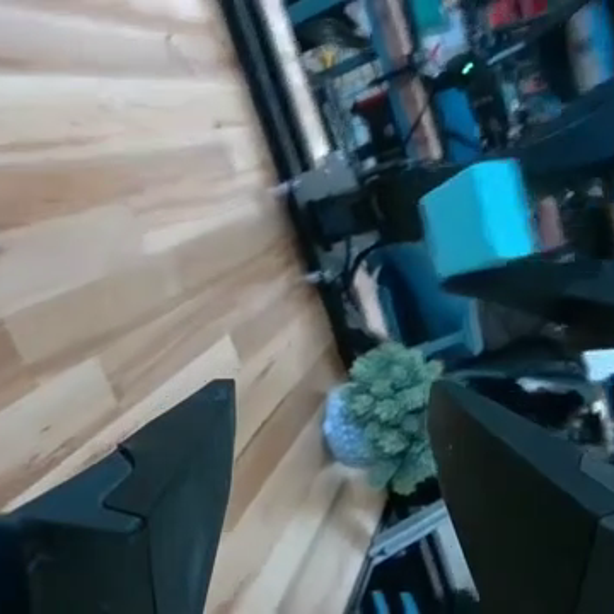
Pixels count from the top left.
offset from gripper axis to the teal block @ <476, 210> (centimeters) = right 5.1 / up 2.4
jaw tips to the spiky green plant ball forward along the tool axis (centimeters) = 39.4
the spiky green plant ball sideways distance from gripper (centimeters) = right 8.8
the teal block @ <476, 210> depth along approach from the fingertips (centimeters) = 8.9
